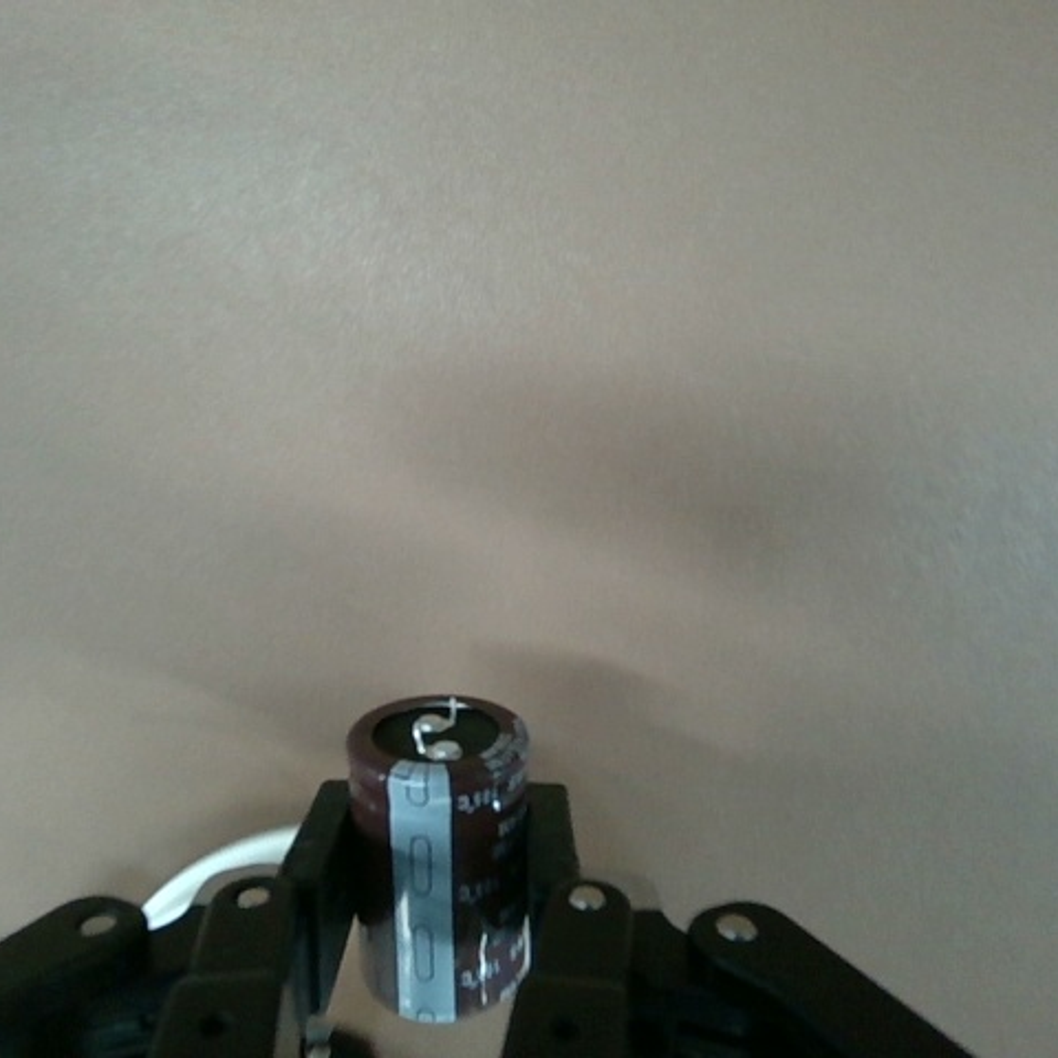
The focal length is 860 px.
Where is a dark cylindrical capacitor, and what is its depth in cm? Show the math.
Location: (435, 761)
Endpoints: (362, 859), (523, 859)
Size in the image = 523 - 362 = 161 px
Real size ~ 2.6 cm
Depth = focal length * real size / size in the image = 860 * 2.6 / 161 = 13.9 cm
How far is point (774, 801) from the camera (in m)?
0.208
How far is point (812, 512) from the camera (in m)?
0.193
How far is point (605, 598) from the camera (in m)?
0.201
